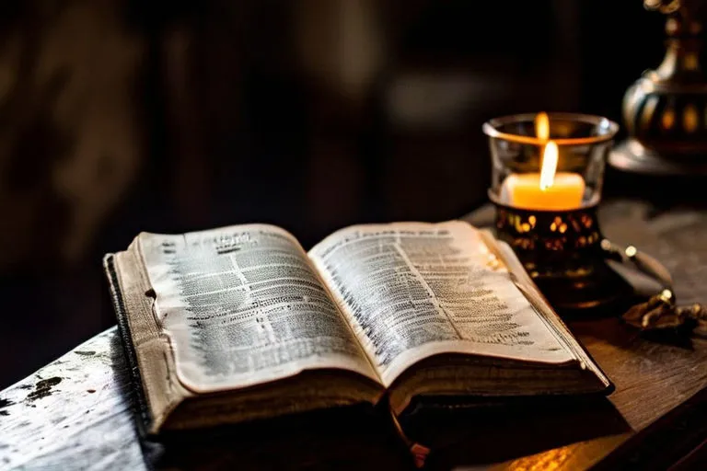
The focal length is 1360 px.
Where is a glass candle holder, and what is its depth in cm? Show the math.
Pixel: (555, 203)
Opposite edges: (535, 115), (579, 308)
Size in pixels = sqrt((579 - 535)^2 + (308 - 115)^2) = 198 px
True size: about 13.3 cm
Depth = focal length * true size / size in pixels = 1360 * 13.3 / 198 = 91.4 cm
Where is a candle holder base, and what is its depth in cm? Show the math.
Pixel: (564, 258)
Opposite edges: (491, 195), (621, 311)
Size in pixels = sqrt((621 - 491)^2 + (311 - 195)^2) = 174 px
True size: about 11.6 cm
Depth = focal length * true size / size in pixels = 1360 * 11.6 / 174 = 90.7 cm
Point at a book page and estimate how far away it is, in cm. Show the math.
Pixel: (431, 296)
Opposite edges: (309, 252), (573, 355)
Size in pixels = sqrt((573 - 309)^2 + (355 - 252)^2) = 283 px
True size: about 17.1 cm
Depth = focal length * true size / size in pixels = 1360 * 17.1 / 283 = 82.2 cm
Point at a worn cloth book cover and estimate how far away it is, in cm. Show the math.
Pixel: (332, 324)
Opposite edges: (119, 320), (568, 331)
Size in pixels = sqrt((568 - 119)^2 + (331 - 320)^2) = 449 px
True size: about 26.0 cm
Depth = focal length * true size / size in pixels = 1360 * 26.0 / 449 = 78.8 cm
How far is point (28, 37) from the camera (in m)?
1.110
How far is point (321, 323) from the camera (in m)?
0.771
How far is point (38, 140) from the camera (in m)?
1.149
